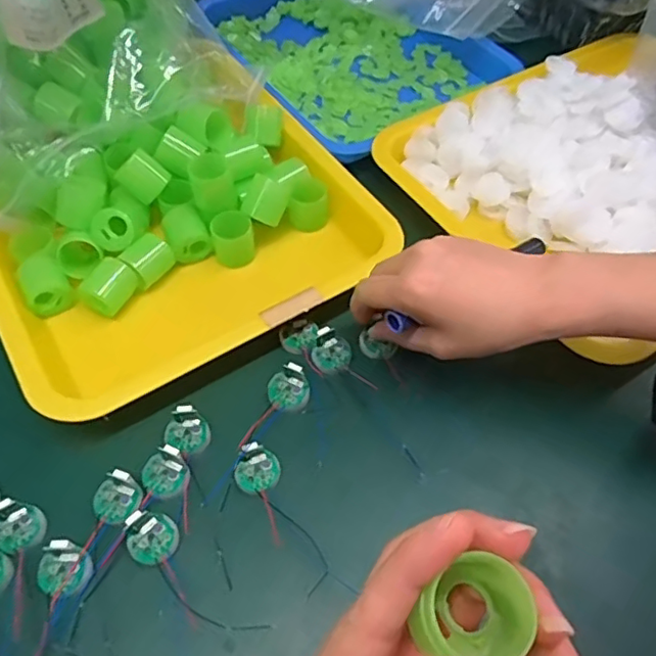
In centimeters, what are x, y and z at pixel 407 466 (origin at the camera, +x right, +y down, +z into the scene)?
(4.6, 8.0, 34.5)

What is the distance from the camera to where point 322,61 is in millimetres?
561

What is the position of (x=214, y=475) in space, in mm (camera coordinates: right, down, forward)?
(-70, 91, 364)

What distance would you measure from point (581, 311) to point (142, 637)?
10.79 inches

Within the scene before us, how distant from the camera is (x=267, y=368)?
38.7 cm

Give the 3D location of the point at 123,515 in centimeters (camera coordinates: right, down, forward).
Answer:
(-11.1, 10.1, 32.1)

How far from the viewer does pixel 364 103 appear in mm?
522

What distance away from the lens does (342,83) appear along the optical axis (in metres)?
0.536

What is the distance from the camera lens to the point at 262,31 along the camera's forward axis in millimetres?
592

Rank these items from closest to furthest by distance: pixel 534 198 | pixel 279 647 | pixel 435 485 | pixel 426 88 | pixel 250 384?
pixel 279 647 → pixel 435 485 → pixel 250 384 → pixel 534 198 → pixel 426 88

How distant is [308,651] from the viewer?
0.291 meters

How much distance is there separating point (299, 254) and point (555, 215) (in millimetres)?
183

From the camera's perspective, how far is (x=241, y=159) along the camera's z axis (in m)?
0.414

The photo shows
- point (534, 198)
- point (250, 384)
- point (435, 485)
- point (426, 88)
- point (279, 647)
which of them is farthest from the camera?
point (426, 88)

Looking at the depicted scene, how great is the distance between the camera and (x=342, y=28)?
22.87 inches

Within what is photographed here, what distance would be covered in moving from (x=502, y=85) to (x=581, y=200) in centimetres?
13.1

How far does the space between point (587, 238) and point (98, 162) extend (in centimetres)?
35.0

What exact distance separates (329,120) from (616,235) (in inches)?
9.90

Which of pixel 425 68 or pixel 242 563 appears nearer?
pixel 242 563

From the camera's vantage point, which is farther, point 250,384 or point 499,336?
point 250,384

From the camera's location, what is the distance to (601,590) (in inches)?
12.32

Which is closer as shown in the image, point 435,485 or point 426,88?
point 435,485

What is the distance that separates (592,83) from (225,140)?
0.294 metres
